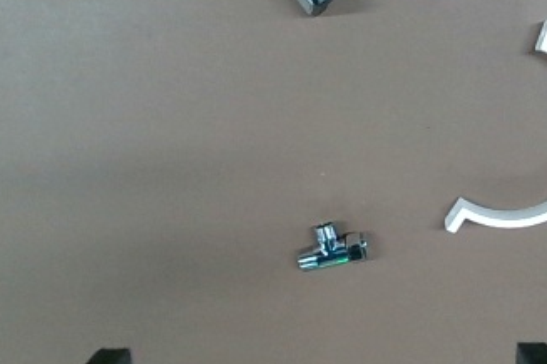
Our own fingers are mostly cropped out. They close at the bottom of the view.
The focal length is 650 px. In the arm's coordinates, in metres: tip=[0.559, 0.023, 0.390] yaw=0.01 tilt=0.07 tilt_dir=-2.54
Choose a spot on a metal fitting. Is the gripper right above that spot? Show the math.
Metal fitting: pixel (332, 251)
Spot straight below the gripper: (381, 130)
Gap right in the picture ≈ -0.043 m
Gap up in the picture ≈ -0.102 m
Picture right, in the arm's axes = (cos(yaw), sin(yaw)) = (cos(0.01), sin(0.01)) = (1.000, 0.010)
Picture up, in the arm's axes = (-sin(yaw), cos(yaw)) = (-0.010, 1.000)
Move = gap right × picture right + gap up × picture up = -0.043 × (1.000, 0.010) + (-0.102) × (-0.010, 1.000) = (-0.042, -0.102) m
Target = tip + move = (0.559, 0.023) + (-0.042, -0.102) = (0.517, -0.079) m
Distance to move = √((-0.042)² + (-0.102)²) = 0.110 m
Lined up (within 0.02 m)? 0.110 ≥ 0.02, so no
